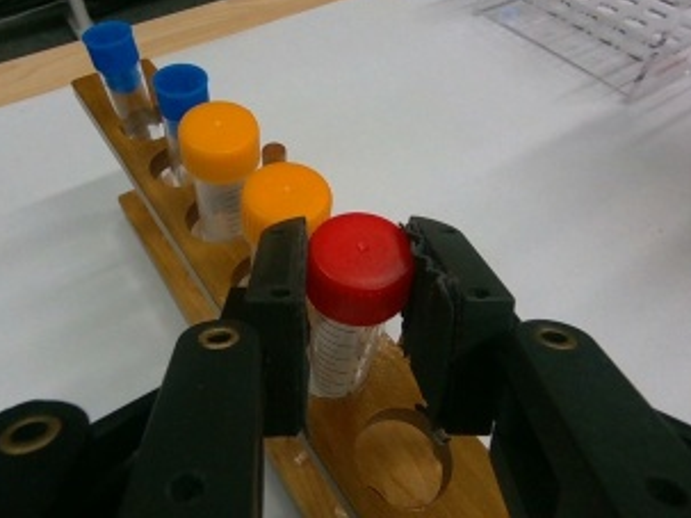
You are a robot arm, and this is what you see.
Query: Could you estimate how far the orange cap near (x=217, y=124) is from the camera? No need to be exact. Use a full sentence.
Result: The orange cap near (x=217, y=124) is at a depth of 13 centimeters.
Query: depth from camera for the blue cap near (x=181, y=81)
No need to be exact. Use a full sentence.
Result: Seen from the camera, the blue cap near (x=181, y=81) lies at a depth of 15 centimeters.
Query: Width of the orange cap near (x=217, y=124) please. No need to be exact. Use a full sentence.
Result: The orange cap near (x=217, y=124) is roughly 2 centimeters across.
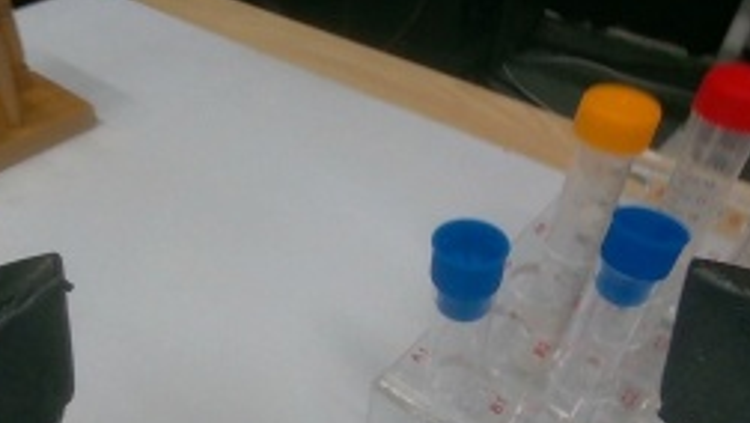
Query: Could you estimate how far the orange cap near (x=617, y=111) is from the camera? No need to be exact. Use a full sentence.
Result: The orange cap near (x=617, y=111) is at a depth of 17 centimeters.
